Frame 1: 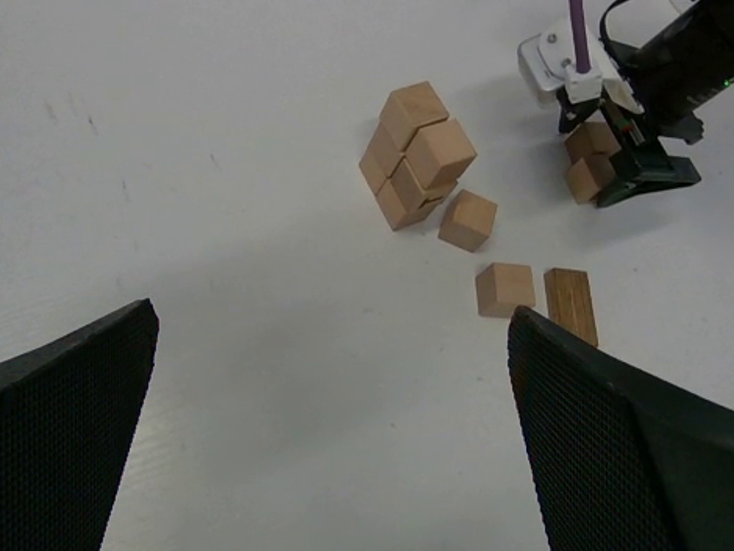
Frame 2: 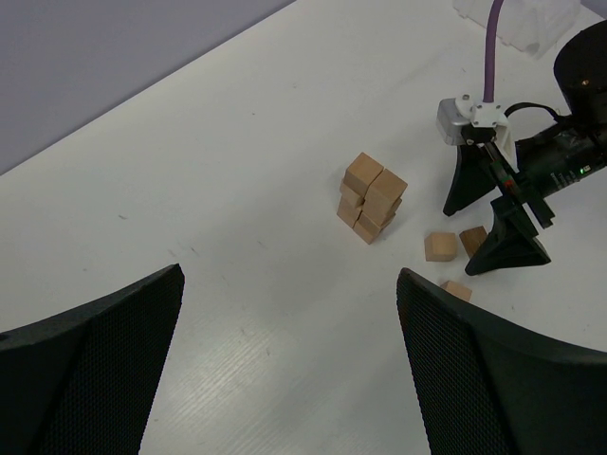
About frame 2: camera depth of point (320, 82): 58.6 cm
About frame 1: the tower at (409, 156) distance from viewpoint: 40.1 cm
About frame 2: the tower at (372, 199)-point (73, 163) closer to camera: the tower at (372, 199)
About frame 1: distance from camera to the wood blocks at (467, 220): 43.9 cm
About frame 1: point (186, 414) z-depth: 36.6 cm
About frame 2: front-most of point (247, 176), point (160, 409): point (160, 409)
